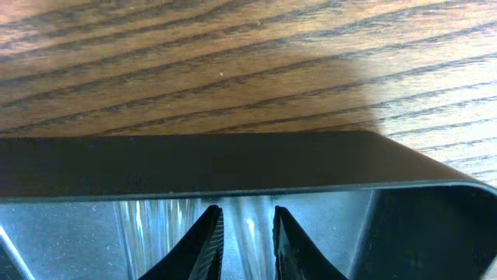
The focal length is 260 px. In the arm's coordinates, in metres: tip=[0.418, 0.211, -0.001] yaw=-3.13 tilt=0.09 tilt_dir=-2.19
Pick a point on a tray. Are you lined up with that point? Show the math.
Tray: pixel (234, 166)
Going straight down, the gripper lands at: (247, 207)
Offset right in the picture ≈ -0.006 m
Offset up in the picture ≈ 0.035 m
Picture right, in the arm's axes = (cos(yaw), sin(yaw)) = (cos(-3.13), sin(-3.13)) = (-1.000, -0.012)
Picture up, in the arm's axes = (-sin(yaw), cos(yaw)) = (0.012, -1.000)
Move = offset right × picture right + offset up × picture up = -0.006 × (-1.000, -0.012) + 0.035 × (0.012, -1.000) = (0.006, -0.035) m
Goal = tip + move = (0.418, 0.211) + (0.006, -0.035) = (0.424, 0.176) m
Distance to move = √(0.006² + (-0.035)²) = 0.036 m
Lined up (within 0.02 m)? 0.036 ≥ 0.02, so no
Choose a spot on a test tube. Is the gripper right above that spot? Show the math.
Test tube: pixel (250, 236)
Going straight down, the gripper lands at: (247, 207)
Offset right in the picture ≈ 0.002 m
Offset up in the picture ≈ -0.017 m
Picture right, in the arm's axes = (cos(yaw), sin(yaw)) = (cos(-3.13), sin(-3.13)) = (-1.000, -0.012)
Picture up, in the arm's axes = (-sin(yaw), cos(yaw)) = (0.012, -1.000)
Move = offset right × picture right + offset up × picture up = 0.002 × (-1.000, -0.012) + (-0.017) × (0.012, -1.000) = (-0.002, 0.017) m
Goal = tip + move = (0.418, 0.211) + (-0.002, 0.017) = (0.416, 0.228) m
Distance to move = √((-0.002)² + 0.017²) = 0.017 m
Lined up (within 0.02 m)? 0.017 < 0.02, so yes
